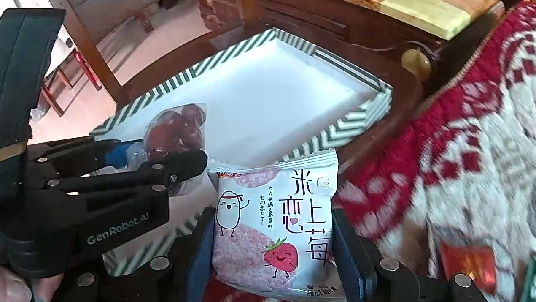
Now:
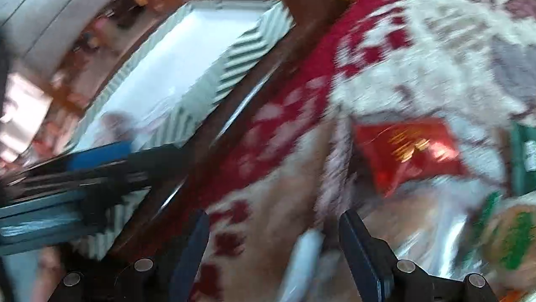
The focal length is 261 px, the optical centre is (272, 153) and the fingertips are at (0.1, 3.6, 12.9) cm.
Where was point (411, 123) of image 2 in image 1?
[473, 250]
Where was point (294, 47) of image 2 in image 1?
[384, 133]
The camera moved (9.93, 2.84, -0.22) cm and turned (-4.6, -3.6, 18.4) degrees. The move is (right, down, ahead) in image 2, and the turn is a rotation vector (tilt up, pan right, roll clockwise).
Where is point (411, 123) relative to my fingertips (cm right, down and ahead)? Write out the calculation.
In image 1: (473, 250)
Lens distortion: too large to triangulate
Depth by eye ≈ 14.1 cm
Right of the camera ≈ 8.4 cm
Down from the camera ≈ -1.8 cm
Offset = (right, down, depth) - fingertips = (8.4, -1.8, 14.1) - (0.1, 3.6, 12.9) = (8.3, -5.4, 1.2) cm
Is that point where the fingertips would close? no
